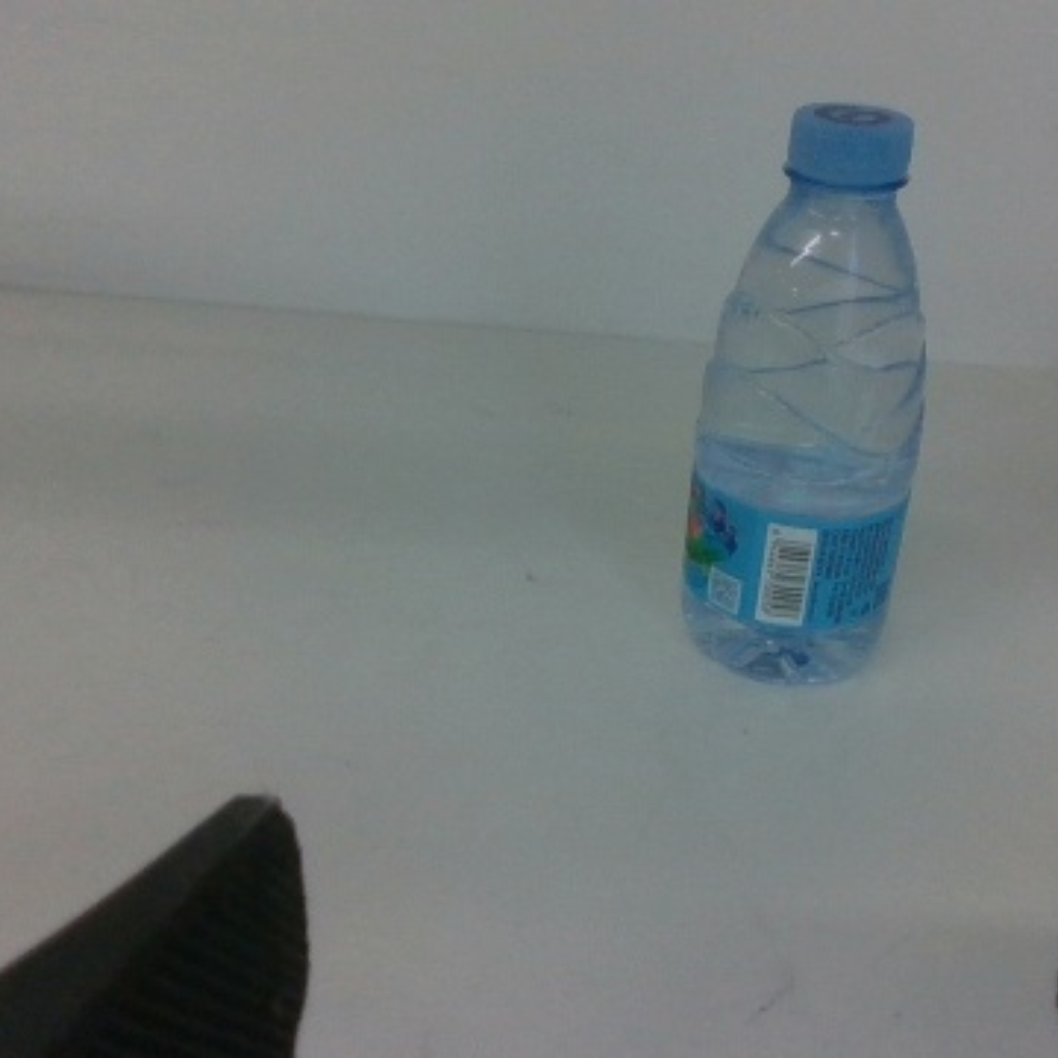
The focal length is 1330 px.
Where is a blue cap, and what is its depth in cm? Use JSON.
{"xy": [850, 142], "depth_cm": 34.8}
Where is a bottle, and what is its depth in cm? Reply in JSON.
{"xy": [806, 454], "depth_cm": 37.6}
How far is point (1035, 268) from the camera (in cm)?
62.6
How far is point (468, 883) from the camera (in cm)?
33.3
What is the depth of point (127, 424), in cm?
51.9
